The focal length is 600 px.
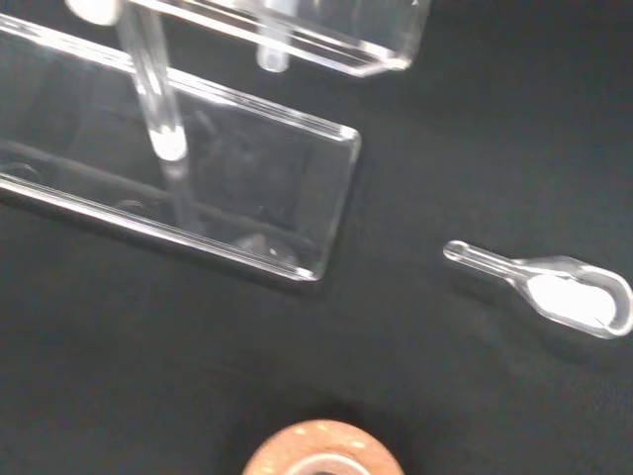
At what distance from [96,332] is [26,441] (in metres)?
0.06

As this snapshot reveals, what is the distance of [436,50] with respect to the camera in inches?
15.12

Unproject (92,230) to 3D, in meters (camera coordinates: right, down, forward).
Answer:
(-0.119, -0.004, 0.319)

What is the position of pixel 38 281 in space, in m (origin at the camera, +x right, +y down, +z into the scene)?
(-0.142, 0.022, 0.307)

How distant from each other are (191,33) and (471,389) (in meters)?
0.26

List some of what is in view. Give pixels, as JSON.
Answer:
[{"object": "clear scoop", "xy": [554, 291]}]

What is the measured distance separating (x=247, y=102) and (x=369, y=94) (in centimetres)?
7.4

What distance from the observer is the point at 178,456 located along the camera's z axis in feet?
0.95

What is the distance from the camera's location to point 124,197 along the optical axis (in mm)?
326

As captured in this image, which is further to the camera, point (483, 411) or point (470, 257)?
point (470, 257)

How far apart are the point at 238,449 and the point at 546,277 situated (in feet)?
0.62

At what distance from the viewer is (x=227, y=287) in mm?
319

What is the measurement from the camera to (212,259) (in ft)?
1.06

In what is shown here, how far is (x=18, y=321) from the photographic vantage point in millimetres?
300

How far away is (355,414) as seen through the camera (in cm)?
30.8

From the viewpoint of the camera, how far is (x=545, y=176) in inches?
14.42

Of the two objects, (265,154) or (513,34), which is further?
(513,34)

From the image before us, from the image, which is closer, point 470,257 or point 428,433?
point 428,433
